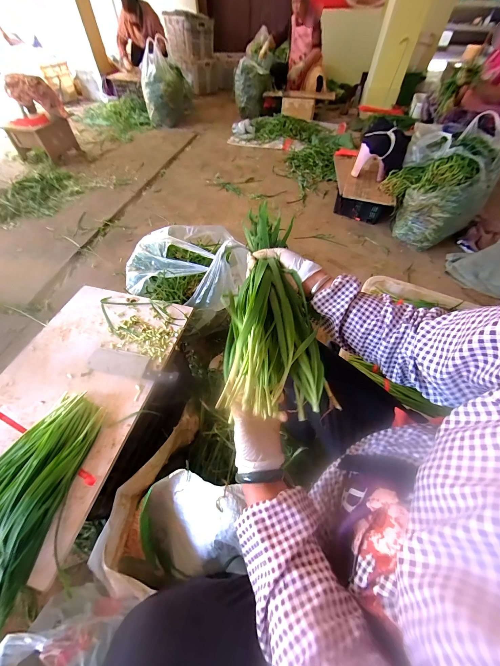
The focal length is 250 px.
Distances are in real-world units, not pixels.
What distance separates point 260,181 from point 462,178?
1543 mm

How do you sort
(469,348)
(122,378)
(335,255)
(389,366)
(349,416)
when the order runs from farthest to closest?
(335,255) > (122,378) > (349,416) > (389,366) > (469,348)

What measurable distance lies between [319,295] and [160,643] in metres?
0.521

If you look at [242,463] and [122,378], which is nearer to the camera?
[242,463]

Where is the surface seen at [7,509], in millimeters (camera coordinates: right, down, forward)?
(-442, 323, 453)

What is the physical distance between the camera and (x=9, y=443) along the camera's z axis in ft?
1.854

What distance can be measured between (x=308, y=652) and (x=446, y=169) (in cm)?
209.3

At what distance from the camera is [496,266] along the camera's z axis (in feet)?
4.911

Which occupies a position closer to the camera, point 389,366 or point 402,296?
point 389,366

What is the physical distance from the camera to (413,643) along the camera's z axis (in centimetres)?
18.1

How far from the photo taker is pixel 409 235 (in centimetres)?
168.1

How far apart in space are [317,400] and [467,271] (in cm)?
176.7

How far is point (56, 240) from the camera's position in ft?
5.291

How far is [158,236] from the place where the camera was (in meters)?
0.994

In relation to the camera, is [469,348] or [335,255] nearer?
[469,348]

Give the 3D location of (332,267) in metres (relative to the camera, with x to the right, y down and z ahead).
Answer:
(0.527, -0.423, 1.591)

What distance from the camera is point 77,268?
4.723ft

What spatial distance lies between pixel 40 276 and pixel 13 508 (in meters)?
1.361

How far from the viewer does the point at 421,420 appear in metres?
0.505

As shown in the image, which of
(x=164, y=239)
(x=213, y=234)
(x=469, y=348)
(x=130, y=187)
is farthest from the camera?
(x=130, y=187)

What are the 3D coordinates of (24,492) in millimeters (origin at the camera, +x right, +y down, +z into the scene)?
(-424, 300, 467)

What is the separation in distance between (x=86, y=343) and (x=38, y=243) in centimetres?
135.9

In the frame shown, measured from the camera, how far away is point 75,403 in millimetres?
581
